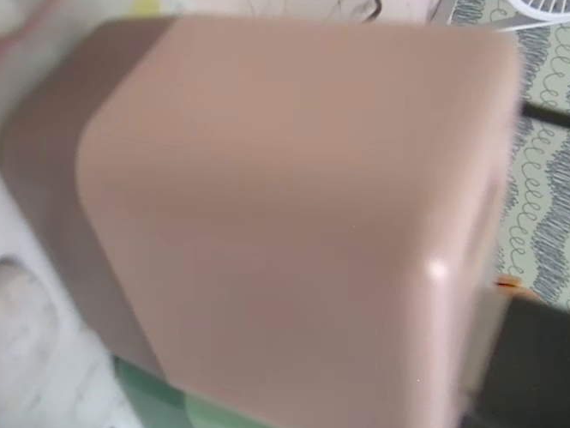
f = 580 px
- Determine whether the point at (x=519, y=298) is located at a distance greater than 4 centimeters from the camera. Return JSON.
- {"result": true}
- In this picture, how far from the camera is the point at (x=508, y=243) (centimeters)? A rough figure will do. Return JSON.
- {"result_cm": 71}
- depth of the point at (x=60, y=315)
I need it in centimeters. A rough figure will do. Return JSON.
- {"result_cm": 7}
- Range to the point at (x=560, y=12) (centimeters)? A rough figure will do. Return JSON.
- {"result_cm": 48}
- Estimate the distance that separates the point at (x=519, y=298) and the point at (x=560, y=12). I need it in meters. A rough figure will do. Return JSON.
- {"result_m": 0.44}
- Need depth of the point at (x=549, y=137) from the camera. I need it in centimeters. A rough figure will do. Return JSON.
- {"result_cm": 68}
